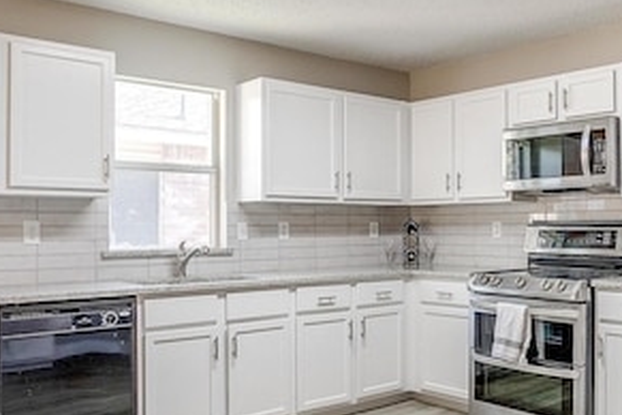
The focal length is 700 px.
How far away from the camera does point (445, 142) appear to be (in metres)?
4.96

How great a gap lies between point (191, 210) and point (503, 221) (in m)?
2.16

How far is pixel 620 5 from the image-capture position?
3868 mm

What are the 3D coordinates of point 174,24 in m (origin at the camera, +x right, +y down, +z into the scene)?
(-0.82, -1.11, 4.45)

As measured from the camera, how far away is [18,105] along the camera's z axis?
362 cm

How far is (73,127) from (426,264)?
9.35 feet

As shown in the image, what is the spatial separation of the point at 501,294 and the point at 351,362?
106 cm

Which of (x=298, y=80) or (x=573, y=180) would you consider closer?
(x=573, y=180)

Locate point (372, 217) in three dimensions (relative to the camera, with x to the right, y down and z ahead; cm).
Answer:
(50, 8, 541)

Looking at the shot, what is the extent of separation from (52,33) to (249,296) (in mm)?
1787

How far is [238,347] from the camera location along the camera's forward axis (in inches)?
155

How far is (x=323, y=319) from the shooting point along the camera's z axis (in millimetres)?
4310

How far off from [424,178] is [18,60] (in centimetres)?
275

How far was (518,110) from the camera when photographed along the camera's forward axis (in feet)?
14.6

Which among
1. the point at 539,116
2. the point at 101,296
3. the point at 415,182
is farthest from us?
the point at 415,182

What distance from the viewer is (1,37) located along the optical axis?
3601 millimetres

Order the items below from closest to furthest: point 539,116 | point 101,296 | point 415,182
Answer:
point 101,296, point 539,116, point 415,182

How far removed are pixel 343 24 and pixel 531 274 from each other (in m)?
1.93

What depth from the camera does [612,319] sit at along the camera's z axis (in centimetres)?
357

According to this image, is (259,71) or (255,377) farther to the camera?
(259,71)

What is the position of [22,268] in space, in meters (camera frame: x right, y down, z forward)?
(-1.51, 0.33, 3.87)

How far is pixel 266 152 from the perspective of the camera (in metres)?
4.50

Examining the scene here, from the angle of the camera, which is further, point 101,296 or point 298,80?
point 298,80
